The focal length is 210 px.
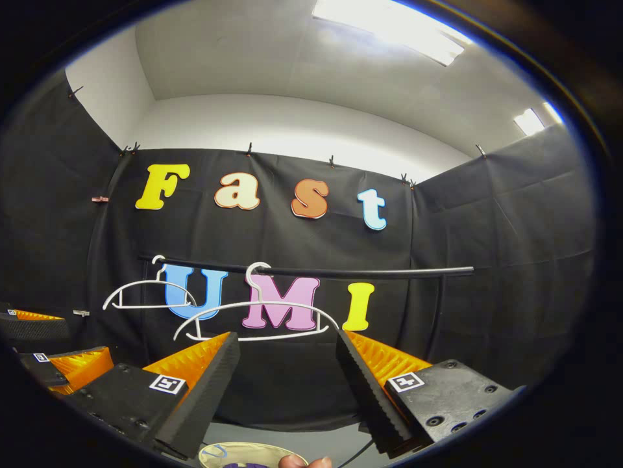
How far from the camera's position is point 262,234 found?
961 millimetres

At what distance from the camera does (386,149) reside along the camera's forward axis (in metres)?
1.713

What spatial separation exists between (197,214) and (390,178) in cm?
122.8

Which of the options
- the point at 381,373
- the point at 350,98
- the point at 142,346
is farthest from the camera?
the point at 350,98

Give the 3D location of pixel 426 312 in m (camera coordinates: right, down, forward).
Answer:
(0.697, 0.508, 1.020)

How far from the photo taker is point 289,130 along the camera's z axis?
1533 millimetres

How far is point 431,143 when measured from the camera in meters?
2.022

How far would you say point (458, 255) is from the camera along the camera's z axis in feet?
3.108

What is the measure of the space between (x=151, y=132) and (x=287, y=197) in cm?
143.7

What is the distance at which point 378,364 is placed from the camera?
0.309ft

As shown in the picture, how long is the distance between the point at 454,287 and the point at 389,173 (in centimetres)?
96.1

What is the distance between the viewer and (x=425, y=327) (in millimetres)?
988

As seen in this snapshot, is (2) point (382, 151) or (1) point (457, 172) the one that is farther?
(2) point (382, 151)

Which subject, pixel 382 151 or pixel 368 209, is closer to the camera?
pixel 368 209

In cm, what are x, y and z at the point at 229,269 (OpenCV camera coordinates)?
(-17.7, 8.7, 42.1)

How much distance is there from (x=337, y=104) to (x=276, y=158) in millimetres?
1315

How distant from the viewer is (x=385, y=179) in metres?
1.306

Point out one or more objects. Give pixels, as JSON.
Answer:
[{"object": "hangers", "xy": [260, 301]}]
